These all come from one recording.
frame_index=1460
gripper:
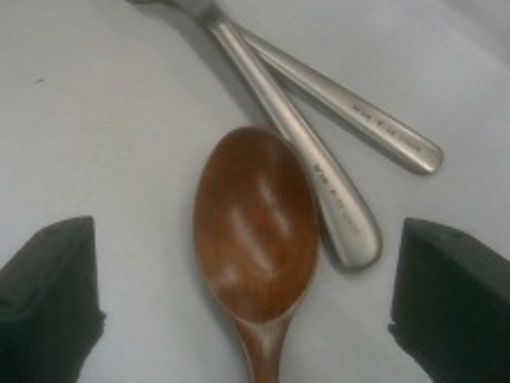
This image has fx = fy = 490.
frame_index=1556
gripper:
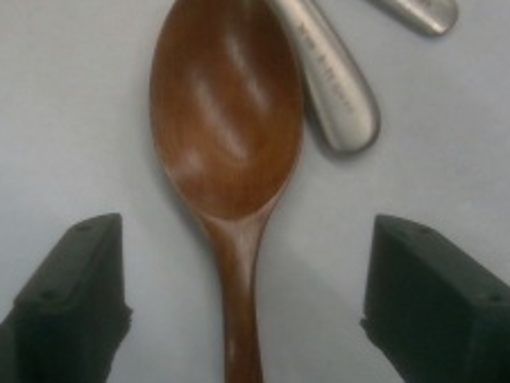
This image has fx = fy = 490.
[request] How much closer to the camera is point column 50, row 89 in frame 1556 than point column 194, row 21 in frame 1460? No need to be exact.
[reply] 0.06 m.
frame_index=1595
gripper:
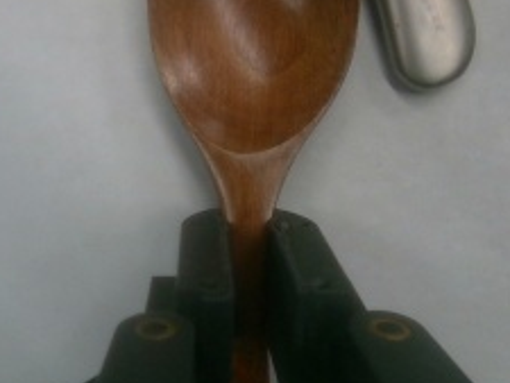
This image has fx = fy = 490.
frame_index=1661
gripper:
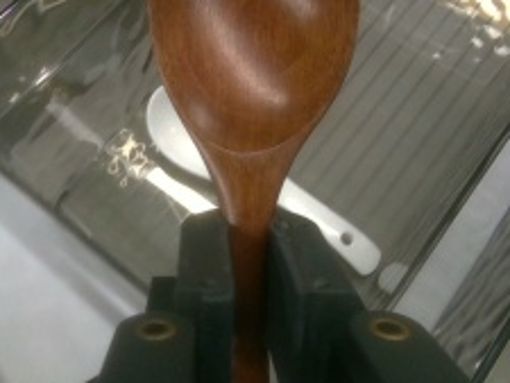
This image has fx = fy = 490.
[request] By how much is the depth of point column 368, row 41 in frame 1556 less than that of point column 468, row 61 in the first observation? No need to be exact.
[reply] 0.05 m.
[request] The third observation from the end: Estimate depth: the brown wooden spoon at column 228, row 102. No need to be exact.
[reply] 0.13 m.
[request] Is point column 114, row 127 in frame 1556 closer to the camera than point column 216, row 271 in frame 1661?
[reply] No.
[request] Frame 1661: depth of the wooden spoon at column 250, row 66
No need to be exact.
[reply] 0.08 m.
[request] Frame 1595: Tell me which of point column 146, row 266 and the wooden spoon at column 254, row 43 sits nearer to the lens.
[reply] The wooden spoon at column 254, row 43.
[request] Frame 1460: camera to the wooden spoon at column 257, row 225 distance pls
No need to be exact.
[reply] 0.16 m.
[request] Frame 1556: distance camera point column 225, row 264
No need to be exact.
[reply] 0.13 m.
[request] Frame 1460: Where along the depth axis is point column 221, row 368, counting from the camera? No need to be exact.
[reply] 0.16 m.
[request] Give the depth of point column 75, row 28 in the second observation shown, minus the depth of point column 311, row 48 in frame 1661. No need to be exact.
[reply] 0.07 m.
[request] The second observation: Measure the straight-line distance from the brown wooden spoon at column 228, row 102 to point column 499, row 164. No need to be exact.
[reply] 0.08 m.
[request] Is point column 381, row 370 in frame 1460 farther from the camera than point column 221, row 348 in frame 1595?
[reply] Yes.
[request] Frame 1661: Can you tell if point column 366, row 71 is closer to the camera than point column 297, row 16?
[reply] No.
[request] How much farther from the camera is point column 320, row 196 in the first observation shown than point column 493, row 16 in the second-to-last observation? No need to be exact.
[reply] 0.06 m.
